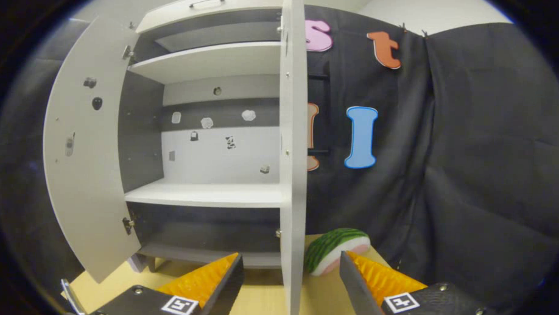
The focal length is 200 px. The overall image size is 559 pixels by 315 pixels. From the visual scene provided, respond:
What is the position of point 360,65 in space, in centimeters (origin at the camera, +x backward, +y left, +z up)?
(-77.6, -37.0, 50.5)

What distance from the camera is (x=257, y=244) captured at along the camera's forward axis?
62.8 cm

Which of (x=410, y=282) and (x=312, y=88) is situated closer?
(x=410, y=282)

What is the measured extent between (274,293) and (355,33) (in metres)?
1.30

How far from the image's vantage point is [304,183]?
0.19m

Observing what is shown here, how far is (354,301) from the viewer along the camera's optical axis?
8.3 cm

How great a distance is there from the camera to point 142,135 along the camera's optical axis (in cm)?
55.0

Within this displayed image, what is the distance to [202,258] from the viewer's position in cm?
51.0

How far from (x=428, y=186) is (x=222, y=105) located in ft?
3.60

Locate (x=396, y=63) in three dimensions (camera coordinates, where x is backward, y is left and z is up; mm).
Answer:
(-771, -592, 578)

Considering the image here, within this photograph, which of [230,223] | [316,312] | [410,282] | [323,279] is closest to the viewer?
[410,282]

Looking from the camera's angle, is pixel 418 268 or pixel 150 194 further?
pixel 418 268

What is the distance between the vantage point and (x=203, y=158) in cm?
70.5

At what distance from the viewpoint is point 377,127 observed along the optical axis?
828 millimetres

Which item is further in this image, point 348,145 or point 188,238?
point 348,145

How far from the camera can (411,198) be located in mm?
895

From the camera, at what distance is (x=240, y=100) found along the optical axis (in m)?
0.68

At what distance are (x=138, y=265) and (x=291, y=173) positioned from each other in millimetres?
651

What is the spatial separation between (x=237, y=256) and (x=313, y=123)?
29.50 inches

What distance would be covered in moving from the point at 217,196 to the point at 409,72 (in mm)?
1100

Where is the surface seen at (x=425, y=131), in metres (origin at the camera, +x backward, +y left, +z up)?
(-0.806, -0.755, 0.173)

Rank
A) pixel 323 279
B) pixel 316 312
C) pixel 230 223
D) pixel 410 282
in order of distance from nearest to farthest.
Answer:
pixel 410 282 → pixel 316 312 → pixel 323 279 → pixel 230 223

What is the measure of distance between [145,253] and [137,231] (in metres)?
0.09
